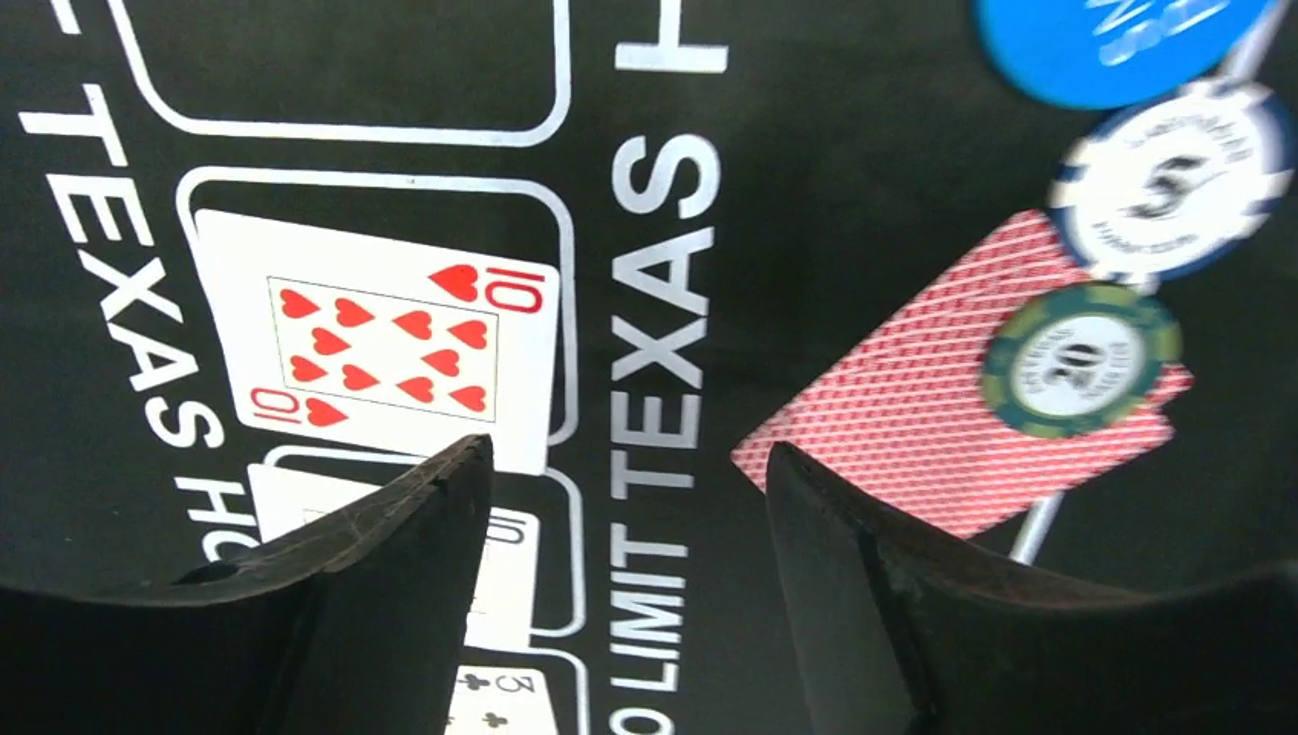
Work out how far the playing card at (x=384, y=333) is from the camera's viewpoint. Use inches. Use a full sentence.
The estimated depth of the playing card at (x=384, y=333) from the camera is 6.5 inches.

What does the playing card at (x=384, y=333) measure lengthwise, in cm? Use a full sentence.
The longest measurement of the playing card at (x=384, y=333) is around 8.9 centimetres.

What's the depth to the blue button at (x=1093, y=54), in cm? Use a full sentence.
The blue button at (x=1093, y=54) lies at roughly 11.8 centimetres from the camera.

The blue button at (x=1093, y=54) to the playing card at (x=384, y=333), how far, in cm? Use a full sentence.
From the blue button at (x=1093, y=54) to the playing card at (x=384, y=333) it is 16.1 centimetres.

